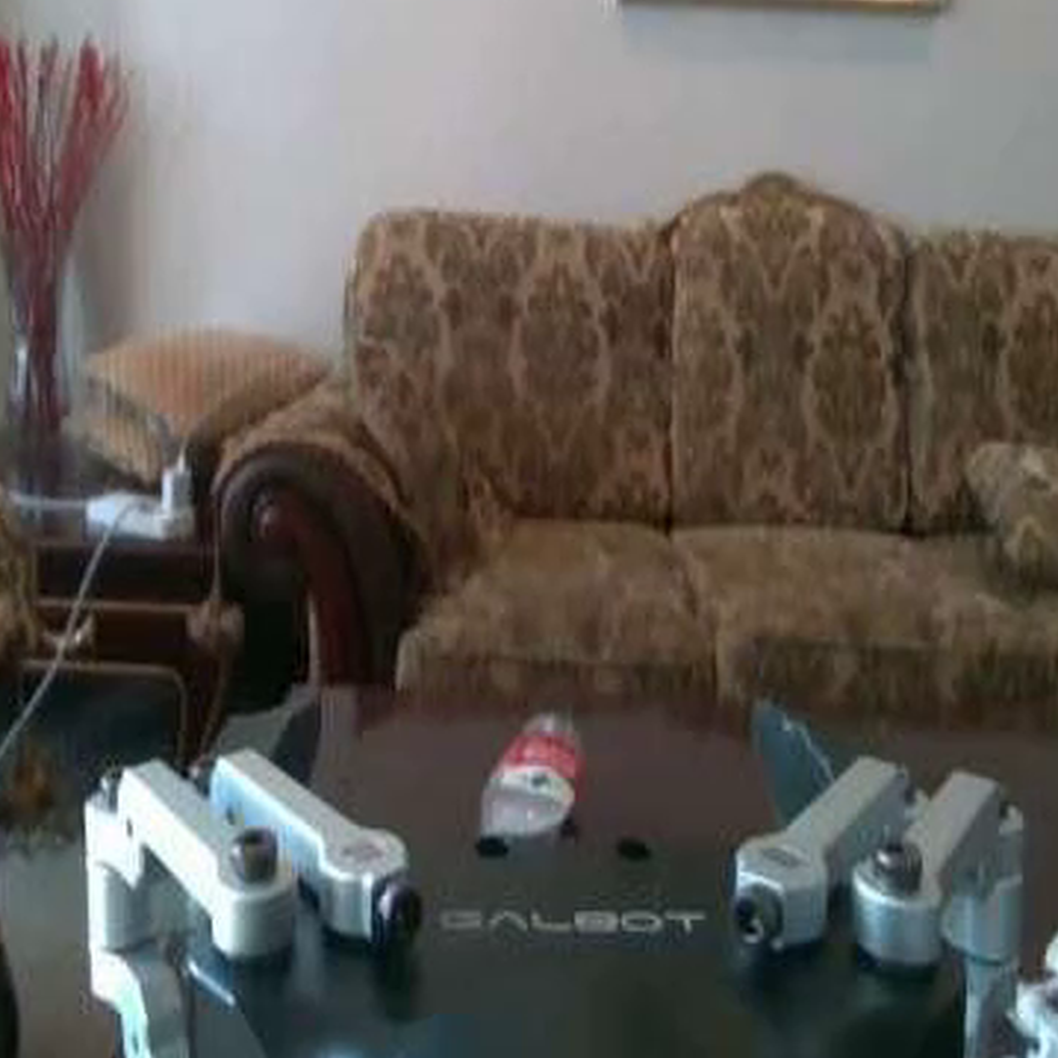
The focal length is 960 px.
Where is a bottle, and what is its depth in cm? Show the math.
Location: (540, 779)
Opposite edges: (487, 782), (582, 782)
Size in the image = 582 − 487 = 95 px
True size ≈ 8.9 cm
Depth = focal length × true size ÷ size in the image = 960 × 8.9 ÷ 95 = 89.9 cm
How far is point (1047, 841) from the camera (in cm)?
91.5
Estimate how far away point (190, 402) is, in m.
1.96
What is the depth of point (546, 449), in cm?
212.9
